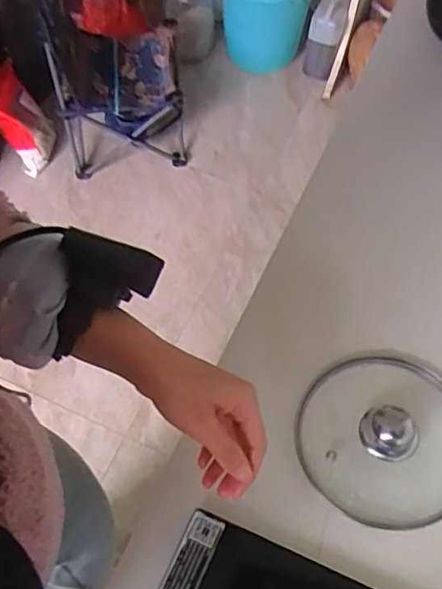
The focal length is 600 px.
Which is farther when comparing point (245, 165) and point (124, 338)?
point (245, 165)

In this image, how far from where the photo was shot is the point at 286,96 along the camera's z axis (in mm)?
1770

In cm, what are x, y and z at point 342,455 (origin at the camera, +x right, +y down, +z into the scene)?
(11.9, 15.9, 58.3)

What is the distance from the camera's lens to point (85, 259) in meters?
0.408

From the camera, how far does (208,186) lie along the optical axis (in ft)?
5.489

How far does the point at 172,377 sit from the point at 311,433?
0.782ft

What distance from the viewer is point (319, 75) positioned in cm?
186.3

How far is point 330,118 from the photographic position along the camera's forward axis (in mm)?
1786

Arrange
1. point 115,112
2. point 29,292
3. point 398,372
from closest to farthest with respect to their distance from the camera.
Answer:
point 29,292
point 398,372
point 115,112

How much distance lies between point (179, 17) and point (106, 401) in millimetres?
1108

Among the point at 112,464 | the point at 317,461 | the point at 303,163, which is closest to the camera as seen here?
the point at 317,461

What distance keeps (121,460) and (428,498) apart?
2.833 ft

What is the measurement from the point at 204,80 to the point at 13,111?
1.865 ft

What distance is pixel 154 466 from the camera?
1.314 m

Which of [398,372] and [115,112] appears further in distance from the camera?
[115,112]

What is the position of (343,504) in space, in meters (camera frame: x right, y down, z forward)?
(0.118, 0.202, 0.564)

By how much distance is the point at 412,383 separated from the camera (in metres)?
0.625

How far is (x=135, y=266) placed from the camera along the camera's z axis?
41.7cm

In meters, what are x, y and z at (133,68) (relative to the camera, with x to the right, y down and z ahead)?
(-0.233, -0.587, 1.627)

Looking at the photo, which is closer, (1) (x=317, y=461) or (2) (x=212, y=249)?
(1) (x=317, y=461)

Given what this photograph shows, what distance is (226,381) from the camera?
42.2 centimetres

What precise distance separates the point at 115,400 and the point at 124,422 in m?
0.057

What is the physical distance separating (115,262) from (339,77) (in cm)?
152.4
